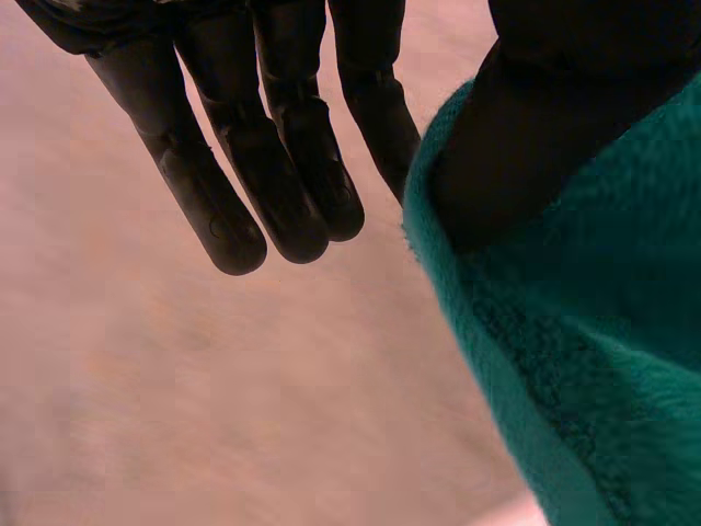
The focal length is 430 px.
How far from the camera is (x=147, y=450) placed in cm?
61.2

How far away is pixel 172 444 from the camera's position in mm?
623

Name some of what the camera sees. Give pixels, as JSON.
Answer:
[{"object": "towel", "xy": [593, 361]}]

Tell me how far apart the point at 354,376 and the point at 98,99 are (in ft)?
1.869

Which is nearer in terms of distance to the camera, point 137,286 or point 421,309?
point 137,286

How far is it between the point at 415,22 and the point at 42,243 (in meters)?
0.708

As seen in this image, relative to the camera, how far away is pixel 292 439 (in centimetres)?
63.9

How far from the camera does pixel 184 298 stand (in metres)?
0.636

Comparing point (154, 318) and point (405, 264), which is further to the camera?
point (405, 264)

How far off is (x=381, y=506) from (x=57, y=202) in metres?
0.576

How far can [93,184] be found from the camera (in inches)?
23.76

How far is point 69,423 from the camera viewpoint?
0.583m

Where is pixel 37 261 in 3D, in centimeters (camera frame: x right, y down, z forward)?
(-42.6, -0.7, 57.8)

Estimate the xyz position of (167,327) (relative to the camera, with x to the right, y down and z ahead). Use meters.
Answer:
(-0.270, 0.089, 0.627)

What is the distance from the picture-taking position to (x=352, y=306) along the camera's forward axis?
719 mm

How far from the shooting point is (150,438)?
614 millimetres

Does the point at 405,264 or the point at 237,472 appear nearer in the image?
the point at 237,472

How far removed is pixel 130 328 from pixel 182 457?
0.670 ft
